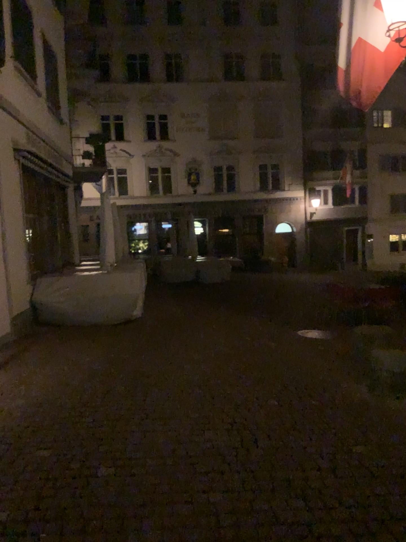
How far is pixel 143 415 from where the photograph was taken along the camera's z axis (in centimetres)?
385

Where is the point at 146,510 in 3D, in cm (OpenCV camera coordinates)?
(-31, 135, 250)

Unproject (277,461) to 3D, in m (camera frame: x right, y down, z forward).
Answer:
(0.50, 1.32, 3.04)

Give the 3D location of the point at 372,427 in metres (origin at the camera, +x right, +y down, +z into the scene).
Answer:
(1.34, 1.28, 3.56)

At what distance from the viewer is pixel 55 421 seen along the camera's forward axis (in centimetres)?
373

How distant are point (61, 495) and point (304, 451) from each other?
5.37 ft

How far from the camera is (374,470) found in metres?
2.89

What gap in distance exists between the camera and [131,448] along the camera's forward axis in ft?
10.6

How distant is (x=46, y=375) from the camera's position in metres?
4.97

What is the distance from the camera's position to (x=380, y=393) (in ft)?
13.9

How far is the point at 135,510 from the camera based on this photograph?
2.50 m

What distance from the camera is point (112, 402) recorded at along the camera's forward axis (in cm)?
414

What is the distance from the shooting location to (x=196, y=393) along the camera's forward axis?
14.4 ft

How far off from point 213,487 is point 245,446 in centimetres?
59
